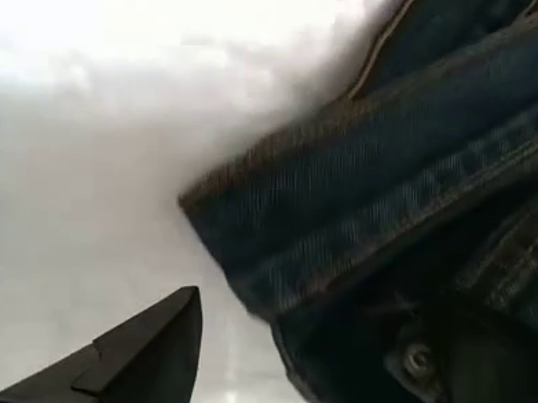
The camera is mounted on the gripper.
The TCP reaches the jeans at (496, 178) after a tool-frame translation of five centimetres to the right, three centimetres up and three centimetres forward.
